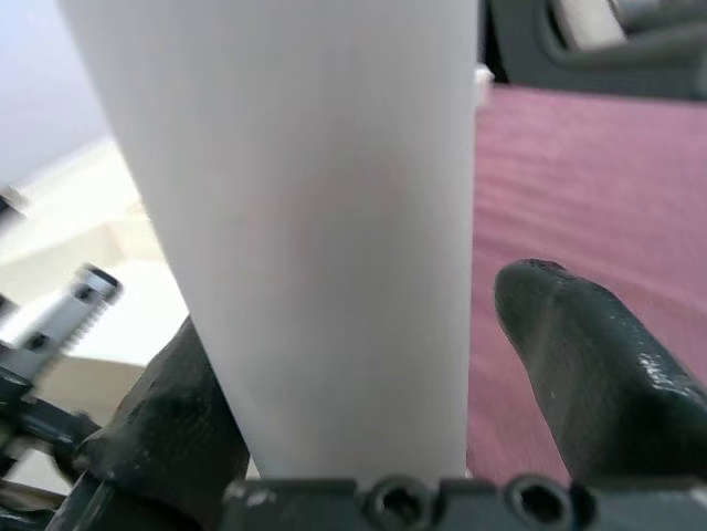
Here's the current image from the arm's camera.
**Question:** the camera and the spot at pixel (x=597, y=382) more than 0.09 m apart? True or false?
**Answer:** False

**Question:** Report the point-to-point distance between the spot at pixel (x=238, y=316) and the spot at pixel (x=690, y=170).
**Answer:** 0.353 m

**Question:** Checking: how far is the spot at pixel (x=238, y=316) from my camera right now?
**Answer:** 0.059 m

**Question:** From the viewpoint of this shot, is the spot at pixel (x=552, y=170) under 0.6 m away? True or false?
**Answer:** True

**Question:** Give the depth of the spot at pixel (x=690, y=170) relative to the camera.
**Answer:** 0.304 m

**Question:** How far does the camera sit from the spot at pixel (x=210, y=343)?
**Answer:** 0.062 m

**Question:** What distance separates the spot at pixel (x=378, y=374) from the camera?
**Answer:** 0.061 m

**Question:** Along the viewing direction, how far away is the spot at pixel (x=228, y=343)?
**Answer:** 0.061 m

